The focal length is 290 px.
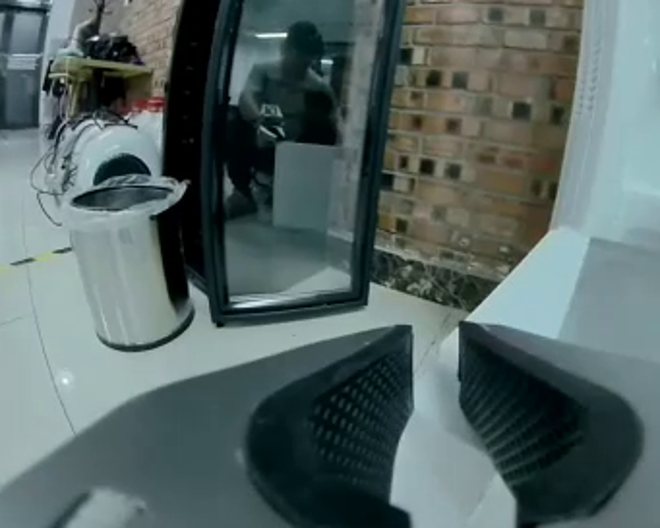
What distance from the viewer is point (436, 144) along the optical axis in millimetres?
672

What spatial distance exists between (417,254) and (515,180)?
35.5 centimetres

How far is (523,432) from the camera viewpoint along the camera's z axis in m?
0.072

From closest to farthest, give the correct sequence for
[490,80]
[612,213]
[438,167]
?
[612,213] → [490,80] → [438,167]

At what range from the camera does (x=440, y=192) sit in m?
0.715

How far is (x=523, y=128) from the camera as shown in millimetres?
516

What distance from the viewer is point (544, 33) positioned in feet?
1.279

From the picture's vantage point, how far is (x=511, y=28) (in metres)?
0.433

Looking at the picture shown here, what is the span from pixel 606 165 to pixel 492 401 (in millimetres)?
267

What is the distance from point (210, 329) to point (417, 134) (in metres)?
0.712

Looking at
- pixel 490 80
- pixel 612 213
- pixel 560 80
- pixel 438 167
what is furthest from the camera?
pixel 438 167

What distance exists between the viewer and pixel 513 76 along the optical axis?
0.480m

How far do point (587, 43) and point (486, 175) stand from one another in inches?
15.66

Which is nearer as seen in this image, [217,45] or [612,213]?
[612,213]

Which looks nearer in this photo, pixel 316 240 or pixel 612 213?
pixel 612 213

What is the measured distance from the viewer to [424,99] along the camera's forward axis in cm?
64.6

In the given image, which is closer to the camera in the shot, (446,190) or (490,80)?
(490,80)

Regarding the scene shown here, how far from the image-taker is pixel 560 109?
442 mm

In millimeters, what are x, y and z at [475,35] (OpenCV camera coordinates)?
(321, -548, 497)

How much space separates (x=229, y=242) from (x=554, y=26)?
2.938 feet

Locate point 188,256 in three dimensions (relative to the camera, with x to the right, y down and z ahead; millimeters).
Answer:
(-382, -8, 823)

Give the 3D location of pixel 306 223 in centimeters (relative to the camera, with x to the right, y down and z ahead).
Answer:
(-5.6, -9.3, 70.4)

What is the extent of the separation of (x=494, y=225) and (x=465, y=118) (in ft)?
0.945
